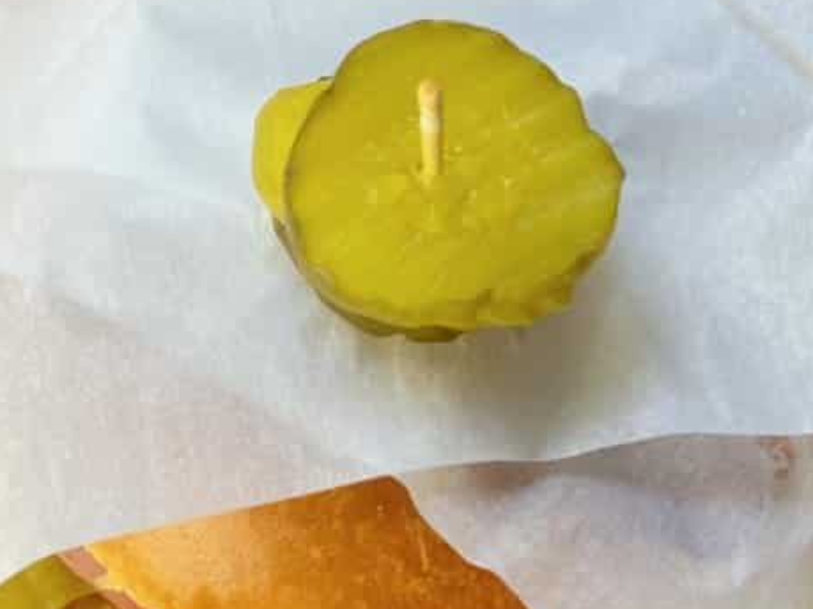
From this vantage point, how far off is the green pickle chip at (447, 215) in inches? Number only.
12.8
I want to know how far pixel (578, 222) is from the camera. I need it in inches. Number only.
13.0
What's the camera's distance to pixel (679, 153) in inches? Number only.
14.7
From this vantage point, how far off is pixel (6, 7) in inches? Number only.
15.8
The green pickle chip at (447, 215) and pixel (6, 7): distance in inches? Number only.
3.7
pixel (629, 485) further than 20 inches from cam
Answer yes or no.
no
